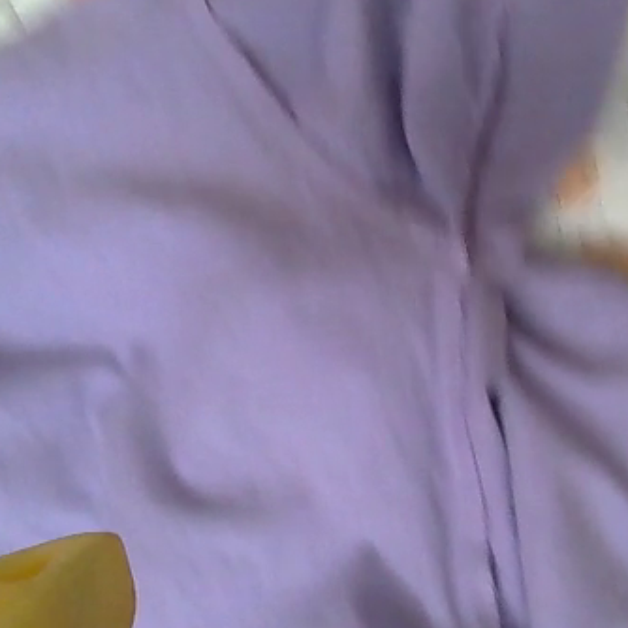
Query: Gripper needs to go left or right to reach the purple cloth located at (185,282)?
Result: Compared with the jaws, the purple cloth located at (185,282) is off to the left.
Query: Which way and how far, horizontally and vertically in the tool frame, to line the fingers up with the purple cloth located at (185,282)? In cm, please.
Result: Aligning the claw with the purple cloth located at (185,282) in the gripper's own frame takes 7.7 centimeters to the left and 3.6 centimeters down.
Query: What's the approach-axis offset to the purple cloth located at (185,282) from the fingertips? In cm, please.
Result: The purple cloth located at (185,282) lies ahead of the gripper tips, along the gripper axis, by 16.3 centimeters.
